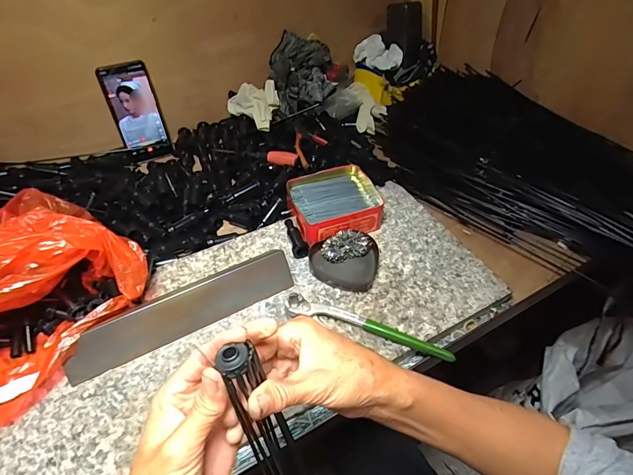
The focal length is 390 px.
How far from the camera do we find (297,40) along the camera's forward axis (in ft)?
2.40

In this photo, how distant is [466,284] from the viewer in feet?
1.70

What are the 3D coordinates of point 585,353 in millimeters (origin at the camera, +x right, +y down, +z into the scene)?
(568, 246, 832)

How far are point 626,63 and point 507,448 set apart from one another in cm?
59.6

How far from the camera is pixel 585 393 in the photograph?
3.402ft

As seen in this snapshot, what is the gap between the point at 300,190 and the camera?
0.59 m

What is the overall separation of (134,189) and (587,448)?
2.005 feet

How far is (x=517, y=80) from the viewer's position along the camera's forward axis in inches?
28.51

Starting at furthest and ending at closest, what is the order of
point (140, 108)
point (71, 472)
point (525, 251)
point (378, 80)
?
1. point (378, 80)
2. point (140, 108)
3. point (525, 251)
4. point (71, 472)

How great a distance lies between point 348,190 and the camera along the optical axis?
604 mm

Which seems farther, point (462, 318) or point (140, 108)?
point (140, 108)

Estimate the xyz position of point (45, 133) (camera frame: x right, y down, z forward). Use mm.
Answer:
(-437, -167, 636)

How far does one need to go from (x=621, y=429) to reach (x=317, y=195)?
0.76 m

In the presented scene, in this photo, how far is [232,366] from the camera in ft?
0.73

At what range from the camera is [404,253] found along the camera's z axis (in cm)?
55.2

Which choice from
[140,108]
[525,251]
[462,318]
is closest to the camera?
[462,318]

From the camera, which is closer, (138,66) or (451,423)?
(451,423)

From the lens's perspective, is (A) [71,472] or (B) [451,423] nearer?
(B) [451,423]

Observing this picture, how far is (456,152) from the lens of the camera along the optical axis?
0.69 m

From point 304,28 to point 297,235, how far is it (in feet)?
1.42

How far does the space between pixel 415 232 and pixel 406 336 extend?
0.18 meters

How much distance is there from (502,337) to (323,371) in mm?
934

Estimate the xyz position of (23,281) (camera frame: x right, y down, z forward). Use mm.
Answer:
(-288, 43, 386)
